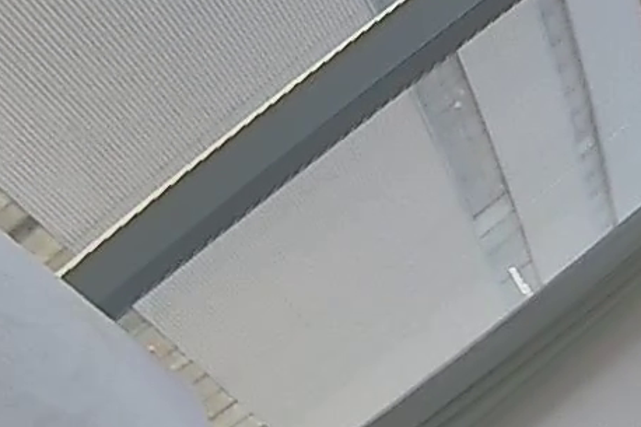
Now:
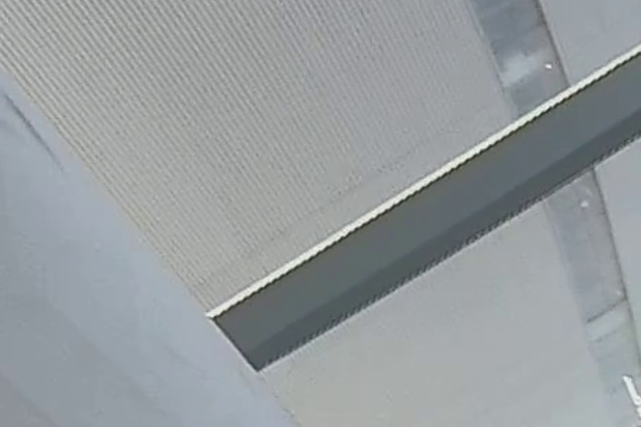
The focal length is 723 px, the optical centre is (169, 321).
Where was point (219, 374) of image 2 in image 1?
[64, 329]
